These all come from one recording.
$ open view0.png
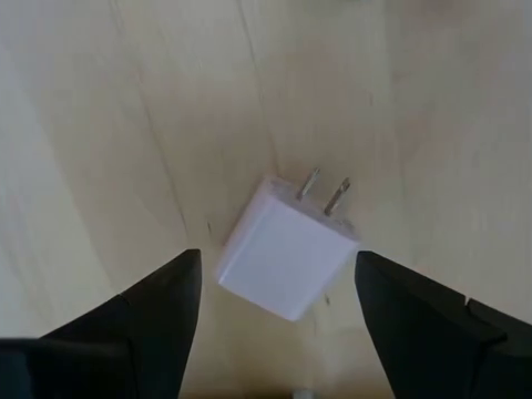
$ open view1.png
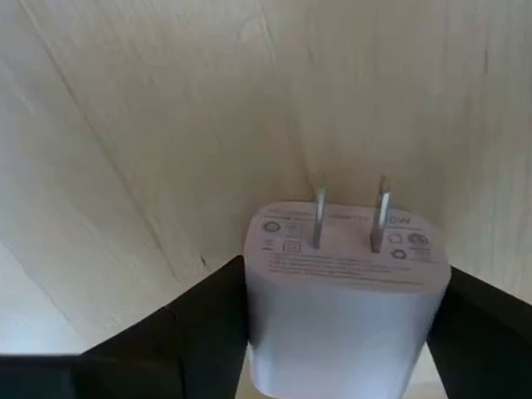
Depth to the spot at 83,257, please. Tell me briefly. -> Looks like 11.8 centimetres.
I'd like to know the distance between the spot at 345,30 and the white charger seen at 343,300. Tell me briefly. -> About 5.3 centimetres, straight-line.
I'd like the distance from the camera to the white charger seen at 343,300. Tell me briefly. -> About 8.0 centimetres.
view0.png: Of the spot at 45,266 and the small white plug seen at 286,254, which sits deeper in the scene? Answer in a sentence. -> I think the spot at 45,266.
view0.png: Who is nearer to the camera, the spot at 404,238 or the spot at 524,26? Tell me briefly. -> The spot at 524,26, I think.
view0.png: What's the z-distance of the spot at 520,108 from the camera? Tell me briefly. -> Around 14.0 centimetres.
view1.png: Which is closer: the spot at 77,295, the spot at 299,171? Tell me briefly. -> Should be the spot at 299,171.
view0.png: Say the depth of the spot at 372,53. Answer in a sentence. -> The camera is 13.4 centimetres from the spot at 372,53.
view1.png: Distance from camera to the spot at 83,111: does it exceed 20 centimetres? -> No.
